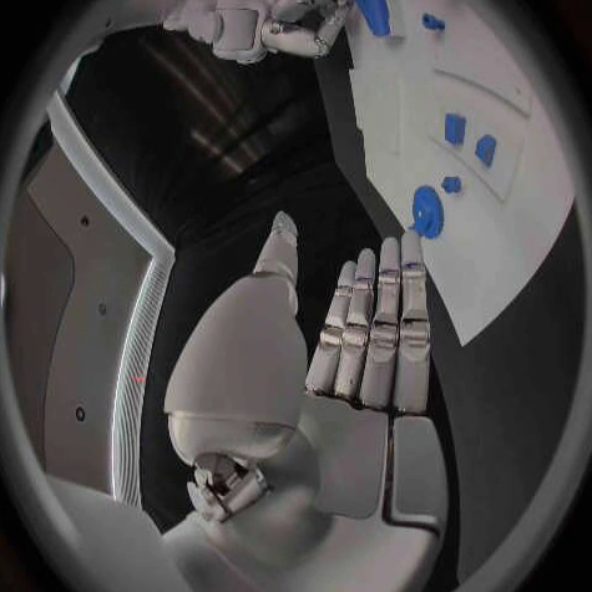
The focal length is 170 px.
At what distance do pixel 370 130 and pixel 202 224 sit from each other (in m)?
1.63

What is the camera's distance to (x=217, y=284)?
1.04m

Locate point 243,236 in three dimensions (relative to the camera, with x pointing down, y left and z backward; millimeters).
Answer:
(-335, 366, -1123)

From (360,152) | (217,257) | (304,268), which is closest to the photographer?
(360,152)

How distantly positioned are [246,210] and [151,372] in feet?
4.29

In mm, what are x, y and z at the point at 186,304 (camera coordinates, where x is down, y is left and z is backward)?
(51, 823, -1116)

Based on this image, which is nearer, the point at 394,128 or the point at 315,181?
the point at 394,128

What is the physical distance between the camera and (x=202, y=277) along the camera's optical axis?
1153mm

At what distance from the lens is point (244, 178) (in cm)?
116.0

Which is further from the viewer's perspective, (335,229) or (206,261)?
(206,261)

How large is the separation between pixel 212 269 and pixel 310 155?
964 millimetres

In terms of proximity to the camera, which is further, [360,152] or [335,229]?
[335,229]

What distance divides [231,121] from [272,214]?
0.60 meters

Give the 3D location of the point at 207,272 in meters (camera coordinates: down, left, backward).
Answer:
(-0.141, 0.653, -1.148)

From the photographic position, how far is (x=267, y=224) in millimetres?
1063

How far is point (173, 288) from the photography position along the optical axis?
51.22 inches

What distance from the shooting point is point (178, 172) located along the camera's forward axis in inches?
40.92

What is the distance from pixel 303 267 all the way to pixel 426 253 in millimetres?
637

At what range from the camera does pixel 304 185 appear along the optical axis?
42.87 inches

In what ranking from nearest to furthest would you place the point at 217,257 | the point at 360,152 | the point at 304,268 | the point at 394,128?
the point at 394,128 → the point at 360,152 → the point at 304,268 → the point at 217,257

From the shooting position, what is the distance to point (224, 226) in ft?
4.27

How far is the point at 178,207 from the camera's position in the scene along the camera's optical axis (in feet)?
4.17

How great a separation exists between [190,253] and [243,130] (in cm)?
100.8
